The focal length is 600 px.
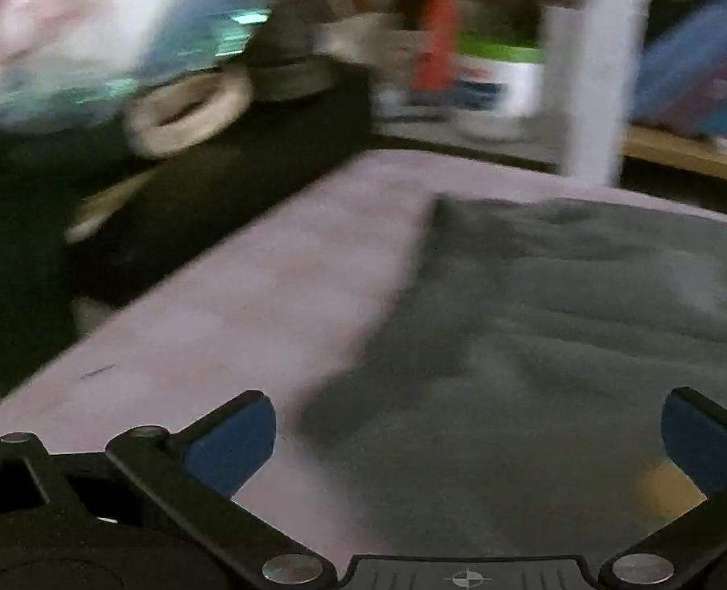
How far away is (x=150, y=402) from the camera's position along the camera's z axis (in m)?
0.238

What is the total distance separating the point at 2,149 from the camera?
13.12 inches

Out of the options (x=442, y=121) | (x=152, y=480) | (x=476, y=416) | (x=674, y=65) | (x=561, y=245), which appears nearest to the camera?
(x=152, y=480)

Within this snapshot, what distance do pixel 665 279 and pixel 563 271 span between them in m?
0.055

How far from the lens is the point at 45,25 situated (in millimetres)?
341

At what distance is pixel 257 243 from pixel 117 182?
12.0cm

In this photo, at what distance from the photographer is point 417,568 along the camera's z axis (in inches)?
2.47

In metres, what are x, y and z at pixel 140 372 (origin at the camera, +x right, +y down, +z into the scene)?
(-0.100, 0.035, 0.253)

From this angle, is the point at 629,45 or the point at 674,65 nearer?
the point at 629,45

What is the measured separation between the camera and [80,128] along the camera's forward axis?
34.1 cm

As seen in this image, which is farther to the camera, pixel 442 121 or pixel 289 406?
pixel 442 121

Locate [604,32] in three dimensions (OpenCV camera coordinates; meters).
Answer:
(0.191, -0.215, 0.426)

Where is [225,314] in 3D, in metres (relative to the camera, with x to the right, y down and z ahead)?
(-0.070, 0.010, 0.297)

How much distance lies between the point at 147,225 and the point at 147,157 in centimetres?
8.5

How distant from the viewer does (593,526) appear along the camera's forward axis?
168 millimetres

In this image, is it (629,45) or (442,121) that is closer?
(629,45)

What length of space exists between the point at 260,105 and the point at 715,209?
0.422 meters

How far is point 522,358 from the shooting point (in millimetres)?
238

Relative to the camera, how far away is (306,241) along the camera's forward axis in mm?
373

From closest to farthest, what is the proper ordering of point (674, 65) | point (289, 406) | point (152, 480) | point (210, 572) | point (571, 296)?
1. point (210, 572)
2. point (152, 480)
3. point (289, 406)
4. point (571, 296)
5. point (674, 65)

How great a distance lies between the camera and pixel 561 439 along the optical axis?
0.200 metres

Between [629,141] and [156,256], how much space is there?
0.406 m

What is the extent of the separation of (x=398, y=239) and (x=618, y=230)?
14.3 cm
